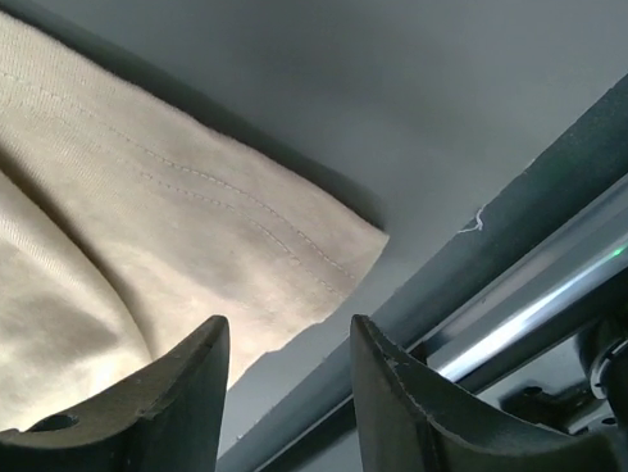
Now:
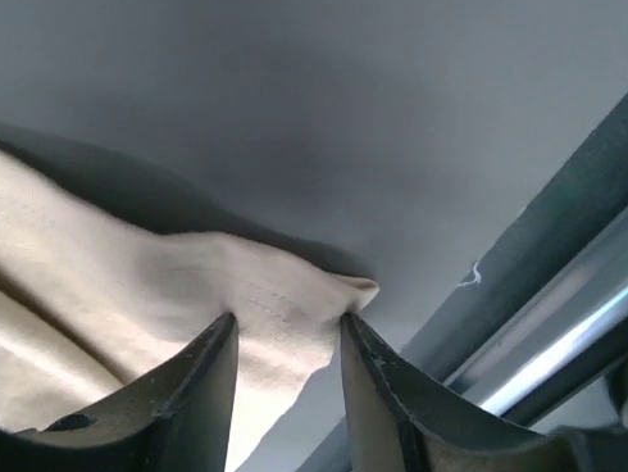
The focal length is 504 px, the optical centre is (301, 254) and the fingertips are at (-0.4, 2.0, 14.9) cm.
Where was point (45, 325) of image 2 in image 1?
[53, 226]
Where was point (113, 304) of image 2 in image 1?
[124, 214]
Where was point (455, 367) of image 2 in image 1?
[437, 321]
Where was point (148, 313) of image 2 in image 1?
[158, 229]
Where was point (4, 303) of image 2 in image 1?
[16, 198]
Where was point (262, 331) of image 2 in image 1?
[269, 268]
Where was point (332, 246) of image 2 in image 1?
[348, 176]
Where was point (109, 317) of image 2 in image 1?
[118, 228]
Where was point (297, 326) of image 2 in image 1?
[307, 263]
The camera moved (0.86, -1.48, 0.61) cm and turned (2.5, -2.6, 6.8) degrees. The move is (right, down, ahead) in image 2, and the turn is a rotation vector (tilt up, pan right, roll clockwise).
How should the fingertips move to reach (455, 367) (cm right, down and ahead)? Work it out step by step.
Same point in image 1: (437, 321)
Lens distortion: small
Corrected for the turn = (437, 321) rotated by (-2.5, 2.6, -6.8) degrees = (471, 326)
Disparity in y = 326 - 367 = -41 px
Pixels from centre = 326 - 254 = 72 px
Depth = (focal length * move down - pixels from centre * move ahead) / disparity = (504 * (-1.48) - 72 * 0.61) / (-41) = (-745.92 - 43.92) / (-41) = -789.84 / (-41) = 19.3 cm
Right of the camera = (x - centre x) * depth / focal length = (455 - 301) * 19.3 / 504 = 5.9 cm
Down from the camera = (y - centre y) * depth / focal length = (367 - 254) * 19.3 / 504 = 4.3 cm
Offset = (right, down, depth) - fingertips = (5.9, 4.3, 19.3) - (-0.4, 2.0, 14.9) = (6.3, 2.3, 4.4) cm
Between the fingers? no
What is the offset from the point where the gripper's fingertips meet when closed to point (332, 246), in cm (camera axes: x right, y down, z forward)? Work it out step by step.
Same point in image 1: (348, 176)
Lens distortion: small
Corrected for the turn = (348, 176) rotated by (-2.5, 2.6, -6.8) degrees = (363, 192)
Disparity in y = 192 - 246 = -54 px
Pixels from centre = 192 - 254 = -62 px
Depth = (focal length * move down - pixels from centre * move ahead) / disparity = (504 * (-1.48) - (-62) * 0.61) / (-54) = (-745.92 - (-37.82)) / (-54) = -708.1 / (-54) = 13.1 cm
Right of the camera = (x - centre x) * depth / focal length = (332 - 301) * 13.1 / 504 = 0.8 cm
Down from the camera = (y - centre y) * depth / focal length = (246 - 254) * 13.1 / 504 = -0.2 cm
Offset = (right, down, depth) - fingertips = (0.8, -0.2, 13.1) - (-0.4, 2.0, 14.9) = (1.2, -2.2, -1.8) cm
Between the fingers? no
